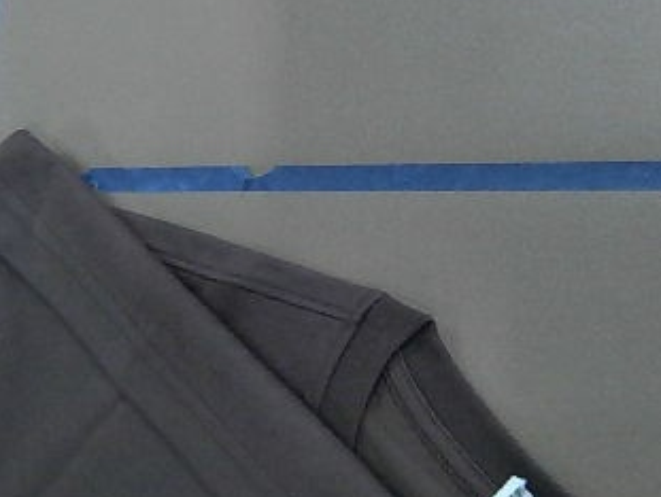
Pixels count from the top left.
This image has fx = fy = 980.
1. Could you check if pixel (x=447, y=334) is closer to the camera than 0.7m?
yes
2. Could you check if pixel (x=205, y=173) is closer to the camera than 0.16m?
no
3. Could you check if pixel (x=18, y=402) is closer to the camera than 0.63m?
yes
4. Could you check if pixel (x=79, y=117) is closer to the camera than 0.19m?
no
